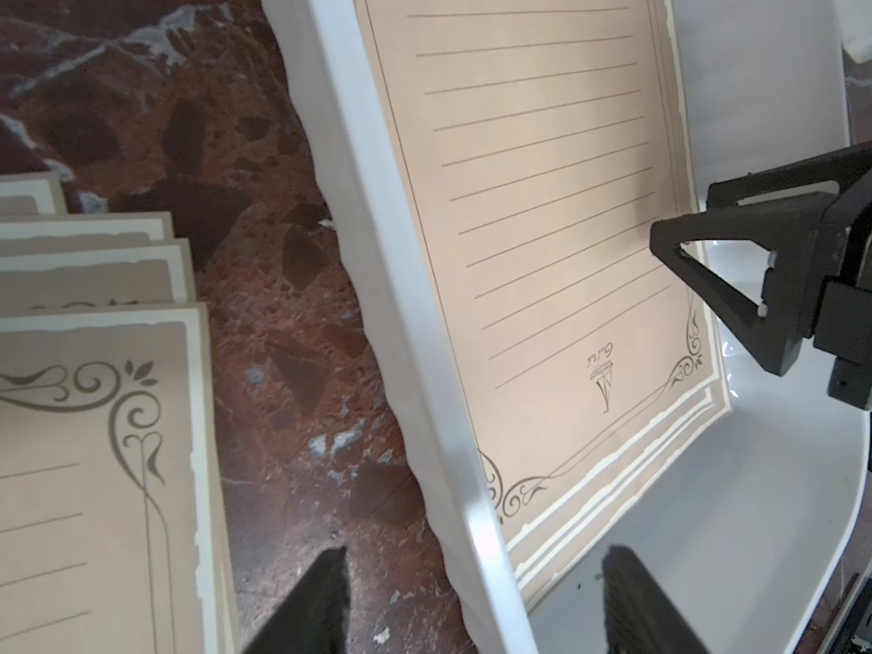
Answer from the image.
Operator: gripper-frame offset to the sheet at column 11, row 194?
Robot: Left by 0.108 m / up by 0.057 m / forward by 0.049 m.
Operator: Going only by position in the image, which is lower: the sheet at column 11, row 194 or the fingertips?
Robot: The fingertips.
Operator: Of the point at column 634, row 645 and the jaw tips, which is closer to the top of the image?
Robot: The jaw tips.
